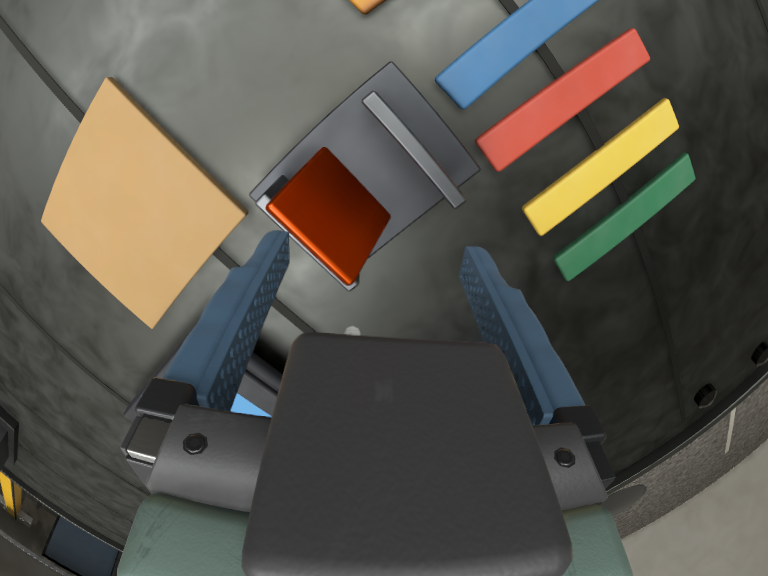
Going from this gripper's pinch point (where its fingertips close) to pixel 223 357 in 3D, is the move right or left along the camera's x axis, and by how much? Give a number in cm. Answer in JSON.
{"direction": "left", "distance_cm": 3.8}

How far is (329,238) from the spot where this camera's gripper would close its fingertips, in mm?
61

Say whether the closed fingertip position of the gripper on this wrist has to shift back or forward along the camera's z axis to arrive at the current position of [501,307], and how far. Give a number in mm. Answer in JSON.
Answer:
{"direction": "back", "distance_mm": 46}

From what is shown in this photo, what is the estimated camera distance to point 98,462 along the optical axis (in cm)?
52.0

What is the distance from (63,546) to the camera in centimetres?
151.9

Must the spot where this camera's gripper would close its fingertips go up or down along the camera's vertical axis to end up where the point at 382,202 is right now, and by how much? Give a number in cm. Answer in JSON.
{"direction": "up", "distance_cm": 4.6}

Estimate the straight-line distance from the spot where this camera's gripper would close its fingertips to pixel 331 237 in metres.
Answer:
0.061

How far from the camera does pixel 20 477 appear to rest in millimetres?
689

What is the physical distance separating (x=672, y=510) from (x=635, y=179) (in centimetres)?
580.7

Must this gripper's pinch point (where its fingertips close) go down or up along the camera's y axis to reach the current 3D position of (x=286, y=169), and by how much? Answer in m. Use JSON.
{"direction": "up", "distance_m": 0.068}

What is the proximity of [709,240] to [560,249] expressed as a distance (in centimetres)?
21.4

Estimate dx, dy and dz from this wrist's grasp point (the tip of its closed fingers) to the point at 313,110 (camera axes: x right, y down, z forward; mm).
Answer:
(-48, -114, 75)

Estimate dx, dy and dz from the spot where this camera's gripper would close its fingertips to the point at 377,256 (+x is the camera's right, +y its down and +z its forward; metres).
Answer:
(-0.002, -0.011, 0.138)

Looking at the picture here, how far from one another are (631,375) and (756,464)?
5739 millimetres

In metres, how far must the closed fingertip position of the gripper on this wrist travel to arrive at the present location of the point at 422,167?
0.064

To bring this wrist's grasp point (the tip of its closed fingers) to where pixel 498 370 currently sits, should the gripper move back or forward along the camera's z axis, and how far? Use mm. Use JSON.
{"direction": "back", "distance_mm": 121}

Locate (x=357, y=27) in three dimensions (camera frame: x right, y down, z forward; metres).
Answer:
(-0.019, -0.184, 0.211)

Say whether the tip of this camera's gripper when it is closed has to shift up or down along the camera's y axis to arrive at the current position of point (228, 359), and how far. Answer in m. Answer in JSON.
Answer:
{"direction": "down", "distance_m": 0.035}

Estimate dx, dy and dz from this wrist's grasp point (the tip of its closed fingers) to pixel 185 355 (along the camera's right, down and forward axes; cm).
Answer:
(-4.9, 3.3, -8.3)

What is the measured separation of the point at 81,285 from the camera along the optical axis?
312mm
